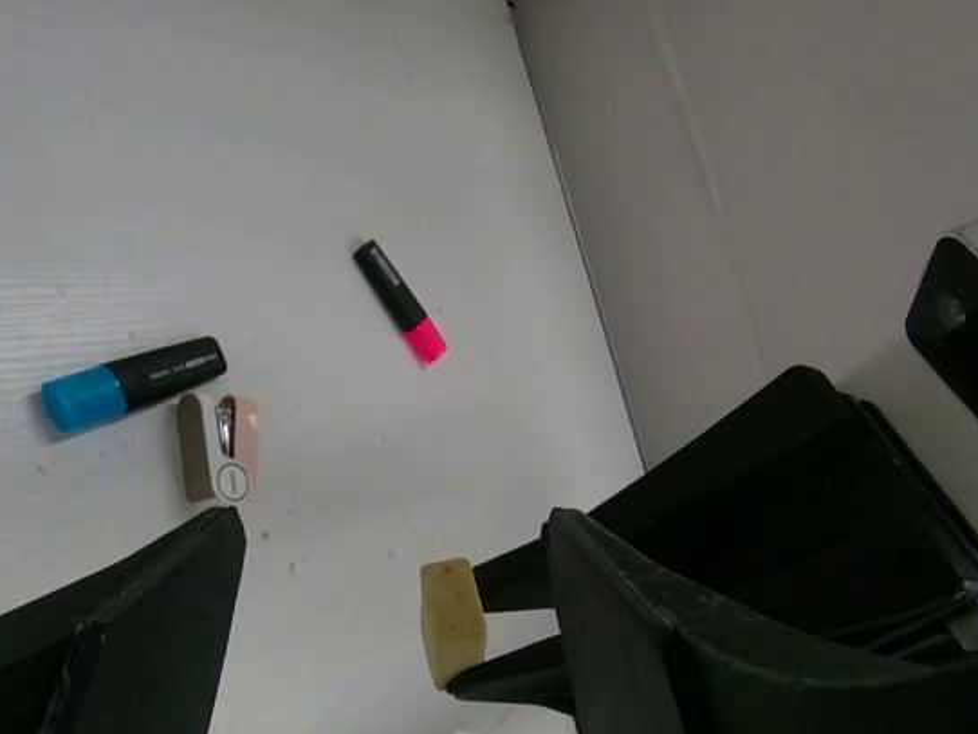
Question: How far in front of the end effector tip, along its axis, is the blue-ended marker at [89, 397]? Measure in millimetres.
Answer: 149 millimetres

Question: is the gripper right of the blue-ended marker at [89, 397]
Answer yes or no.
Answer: Yes

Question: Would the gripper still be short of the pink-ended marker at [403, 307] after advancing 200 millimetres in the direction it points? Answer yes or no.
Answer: Yes

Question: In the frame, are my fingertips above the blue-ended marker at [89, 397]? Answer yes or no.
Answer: No

